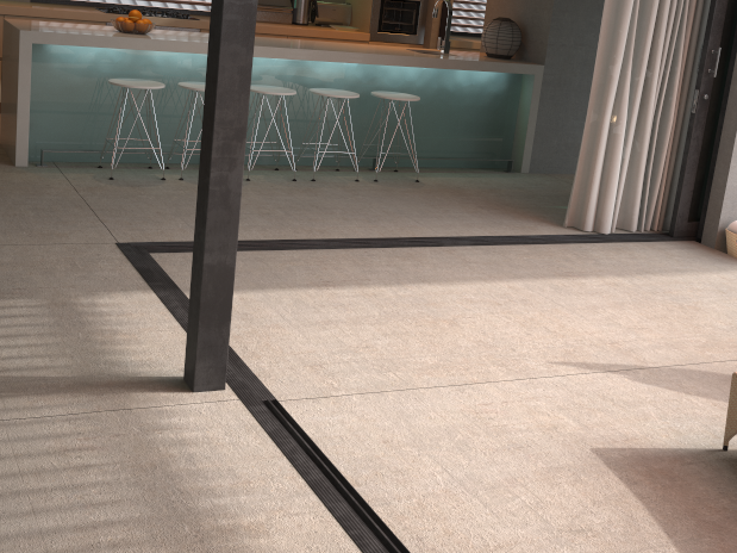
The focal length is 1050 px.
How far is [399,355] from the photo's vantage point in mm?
4443

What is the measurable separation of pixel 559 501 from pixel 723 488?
630 millimetres

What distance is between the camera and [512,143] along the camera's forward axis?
881 cm

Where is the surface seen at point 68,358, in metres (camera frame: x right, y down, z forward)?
(-1.13, 0.31, 3.98)

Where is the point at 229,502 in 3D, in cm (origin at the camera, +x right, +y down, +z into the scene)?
(-41, 65, 310)

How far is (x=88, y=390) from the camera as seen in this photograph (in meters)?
3.72

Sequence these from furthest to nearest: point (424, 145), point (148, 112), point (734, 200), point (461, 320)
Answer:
point (424, 145) > point (148, 112) > point (734, 200) > point (461, 320)

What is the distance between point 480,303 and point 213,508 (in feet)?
8.12

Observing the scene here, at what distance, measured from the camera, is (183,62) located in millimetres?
7373

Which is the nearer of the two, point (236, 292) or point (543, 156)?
point (236, 292)

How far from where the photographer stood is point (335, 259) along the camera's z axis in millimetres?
5726

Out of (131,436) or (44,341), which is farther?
(44,341)

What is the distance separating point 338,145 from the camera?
7.88m

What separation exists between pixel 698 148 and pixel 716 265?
848 millimetres

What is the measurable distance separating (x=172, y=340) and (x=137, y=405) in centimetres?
64

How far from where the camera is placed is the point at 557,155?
348 inches

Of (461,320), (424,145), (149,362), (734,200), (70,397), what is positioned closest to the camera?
(70,397)

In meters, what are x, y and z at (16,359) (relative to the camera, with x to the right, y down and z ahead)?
(-1.31, 0.31, 3.91)

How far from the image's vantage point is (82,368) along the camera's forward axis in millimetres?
3897

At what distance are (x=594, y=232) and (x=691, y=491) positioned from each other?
3.54 meters

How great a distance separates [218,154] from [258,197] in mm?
3297

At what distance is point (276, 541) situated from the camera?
2.93 m
